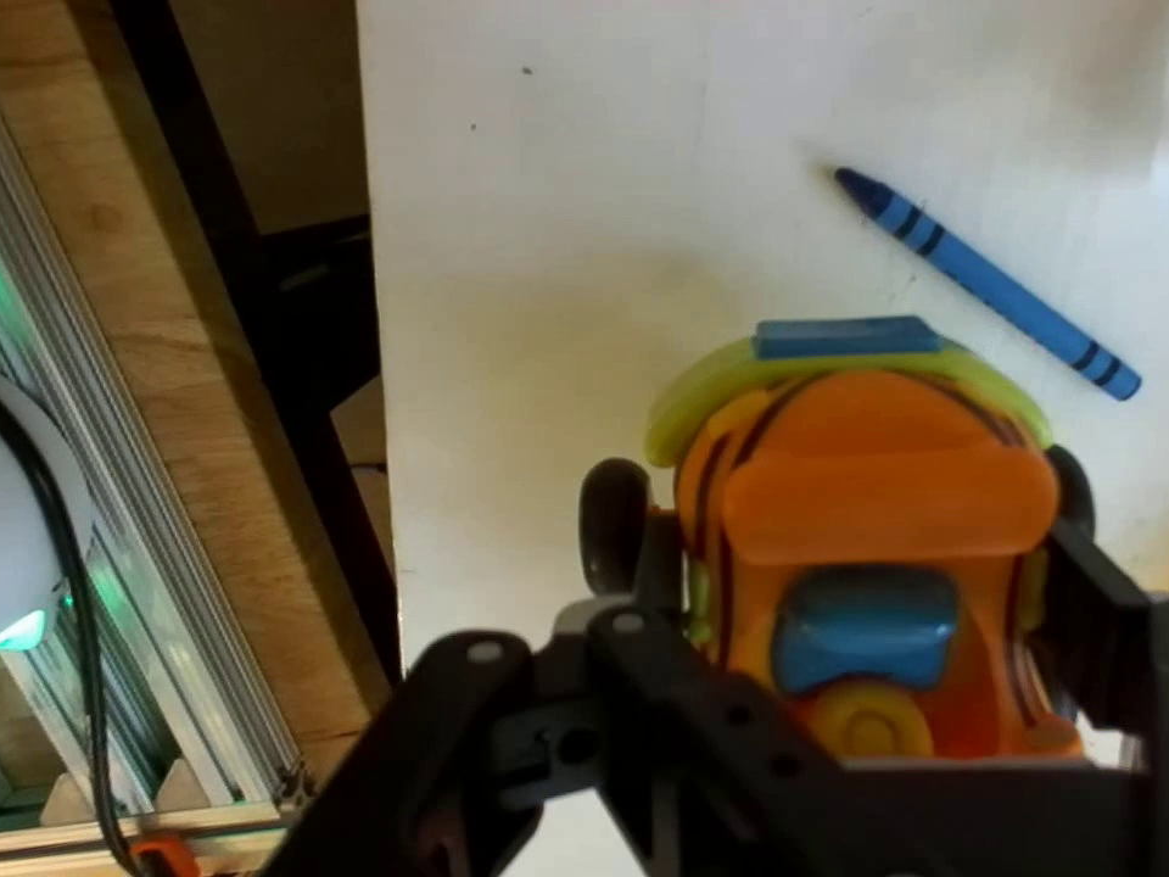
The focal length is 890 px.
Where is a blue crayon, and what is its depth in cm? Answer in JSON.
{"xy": [995, 288], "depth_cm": 19.8}
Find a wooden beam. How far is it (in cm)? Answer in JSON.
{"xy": [112, 243], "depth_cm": 40.5}
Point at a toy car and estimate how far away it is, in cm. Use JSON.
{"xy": [885, 510], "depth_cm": 13.8}
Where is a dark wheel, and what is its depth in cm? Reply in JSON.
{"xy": [615, 526], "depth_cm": 16.7}
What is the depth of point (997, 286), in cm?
19.8
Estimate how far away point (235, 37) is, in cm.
102.1
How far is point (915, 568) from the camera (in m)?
0.146
